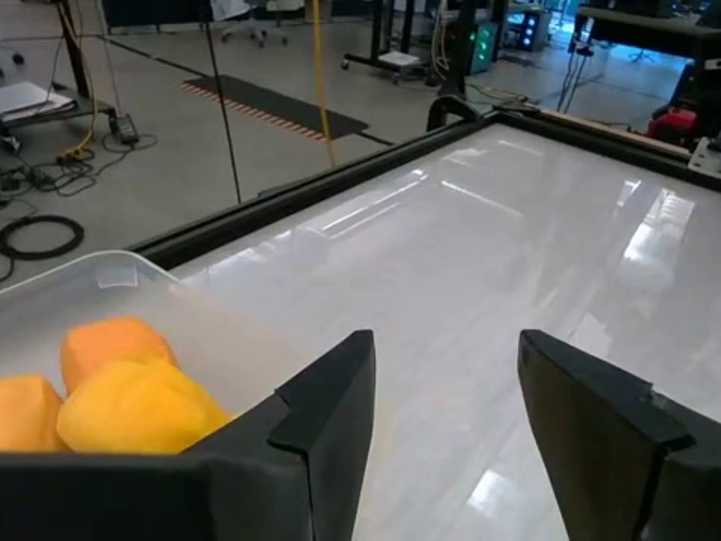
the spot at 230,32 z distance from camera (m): 5.014
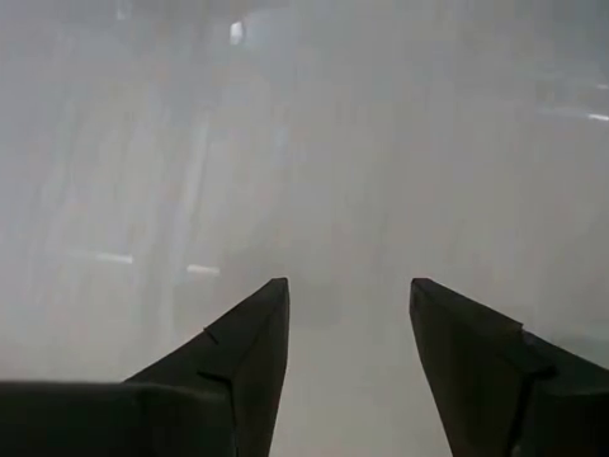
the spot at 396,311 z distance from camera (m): 0.261
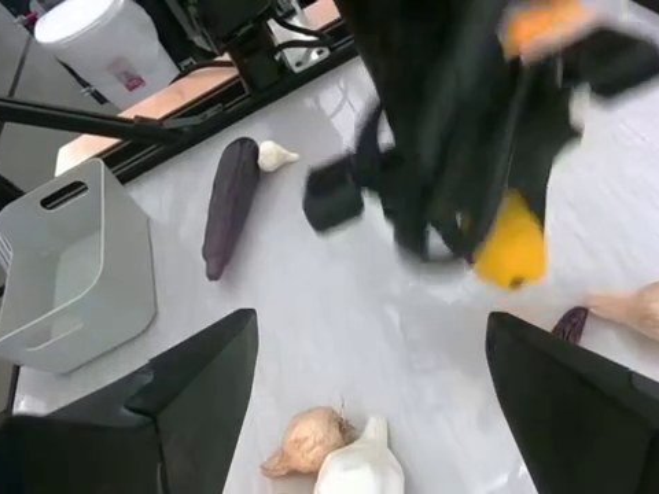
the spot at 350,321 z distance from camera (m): 0.353
